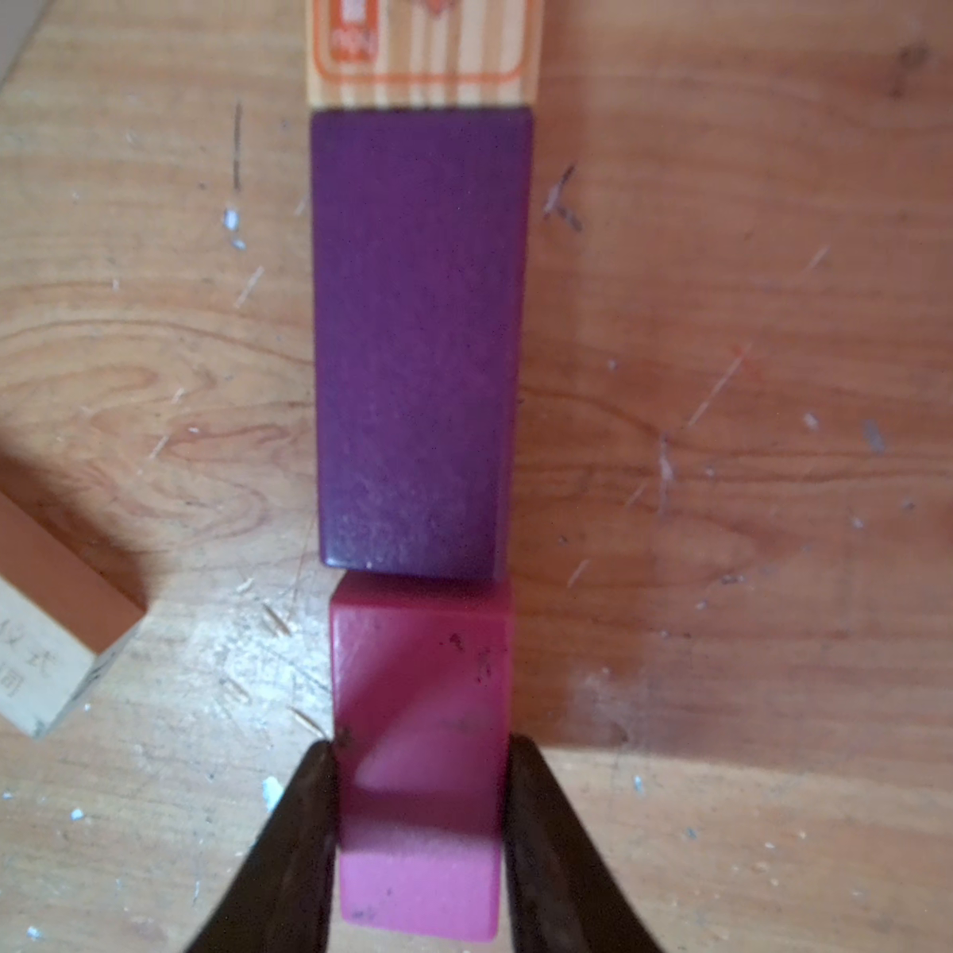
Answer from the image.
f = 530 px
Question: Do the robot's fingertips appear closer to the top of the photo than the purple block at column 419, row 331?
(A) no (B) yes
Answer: (A)

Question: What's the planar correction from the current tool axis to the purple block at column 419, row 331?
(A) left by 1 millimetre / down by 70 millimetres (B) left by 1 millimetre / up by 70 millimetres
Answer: (B)

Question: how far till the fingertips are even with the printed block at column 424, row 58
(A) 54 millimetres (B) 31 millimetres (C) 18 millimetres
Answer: (C)

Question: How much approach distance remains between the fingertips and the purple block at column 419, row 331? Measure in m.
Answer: 0.011 metres.

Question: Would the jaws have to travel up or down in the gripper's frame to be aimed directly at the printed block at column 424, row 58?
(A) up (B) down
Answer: (A)

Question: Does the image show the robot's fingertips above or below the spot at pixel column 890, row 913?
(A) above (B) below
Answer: (A)

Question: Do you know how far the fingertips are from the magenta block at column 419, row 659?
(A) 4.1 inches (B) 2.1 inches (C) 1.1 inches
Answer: (C)

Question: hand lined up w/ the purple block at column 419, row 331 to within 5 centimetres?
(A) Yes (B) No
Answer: (B)

